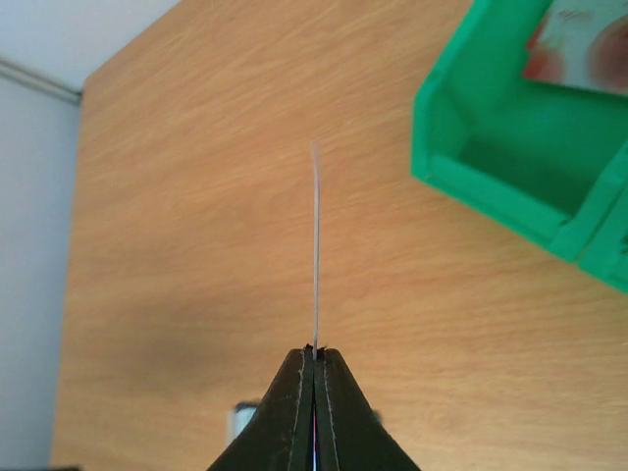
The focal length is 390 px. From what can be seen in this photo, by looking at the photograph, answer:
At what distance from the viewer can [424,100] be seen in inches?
9.30

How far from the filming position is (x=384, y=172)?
1.086ft

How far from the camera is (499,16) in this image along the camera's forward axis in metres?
0.232

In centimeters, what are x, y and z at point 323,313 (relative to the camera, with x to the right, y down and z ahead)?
(1.1, 7.2, 34.5)

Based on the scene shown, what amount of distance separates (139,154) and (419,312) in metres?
0.473

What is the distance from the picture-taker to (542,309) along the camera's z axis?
248 mm

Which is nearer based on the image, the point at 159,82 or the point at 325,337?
the point at 325,337

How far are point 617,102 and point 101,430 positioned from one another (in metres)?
0.657

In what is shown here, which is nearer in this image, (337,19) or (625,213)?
(625,213)

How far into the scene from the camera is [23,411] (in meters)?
0.638

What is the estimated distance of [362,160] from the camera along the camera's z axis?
0.346 metres

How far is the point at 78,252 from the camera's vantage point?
63.9 cm

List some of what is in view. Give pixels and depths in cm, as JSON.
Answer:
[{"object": "credit card", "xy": [314, 246], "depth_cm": 36.1}]

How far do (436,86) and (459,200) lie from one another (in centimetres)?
7.7

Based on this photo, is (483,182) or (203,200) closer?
(483,182)

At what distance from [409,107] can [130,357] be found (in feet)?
1.500

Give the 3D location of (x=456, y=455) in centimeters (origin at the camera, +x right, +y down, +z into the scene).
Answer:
(10.1, 15.5, 26.5)

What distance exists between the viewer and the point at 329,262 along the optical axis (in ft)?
1.146
